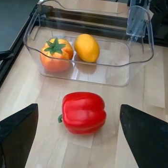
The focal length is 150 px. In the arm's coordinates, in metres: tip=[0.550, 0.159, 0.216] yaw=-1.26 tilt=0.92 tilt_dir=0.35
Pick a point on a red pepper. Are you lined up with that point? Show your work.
Red pepper: pixel (84, 112)
Where the gripper would land if lowered straight down: (79, 156)
Offset right in the picture ≈ 0.010 m
Offset up in the picture ≈ 0.059 m
Picture right, in the arm's axes = (cos(yaw), sin(yaw)) = (cos(-1.26), sin(-1.26)) = (0.306, -0.952)
Picture up, in the arm's axes = (-sin(yaw), cos(yaw)) = (0.952, 0.306)
Move = offset right × picture right + offset up × picture up = 0.010 × (0.306, -0.952) + 0.059 × (0.952, 0.306) = (0.059, 0.009) m
Target = tip + move = (0.550, 0.159) + (0.059, 0.009) = (0.609, 0.168) m
Distance to move = √(0.059² + 0.009²) = 0.060 m
Lined up (within 0.02 m)? 0.060 ≥ 0.02, so no
